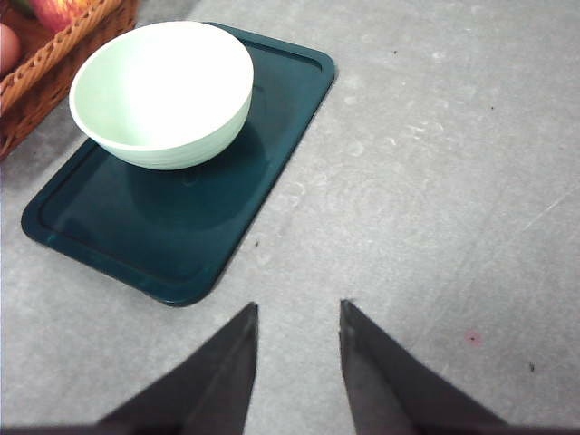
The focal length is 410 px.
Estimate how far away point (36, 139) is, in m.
0.36
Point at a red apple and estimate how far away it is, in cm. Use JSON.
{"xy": [59, 17], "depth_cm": 36.5}
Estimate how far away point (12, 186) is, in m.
0.33
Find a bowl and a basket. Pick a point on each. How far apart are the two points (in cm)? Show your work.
Bowl: pixel (161, 95), depth ≈ 35.0 cm
Basket: pixel (53, 58), depth ≈ 32.1 cm
Difference across the image ≈ 7.8 cm
Depth difference = 35.0 - 32.1 = 2.9 cm
Distance = sqrt(difference across the image^2 + depth difference^2) = sqrt(7.8^2 + 2.9^2) = 8.3 cm
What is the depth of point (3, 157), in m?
0.34
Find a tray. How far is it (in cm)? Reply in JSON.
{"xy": [161, 231], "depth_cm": 30.4}
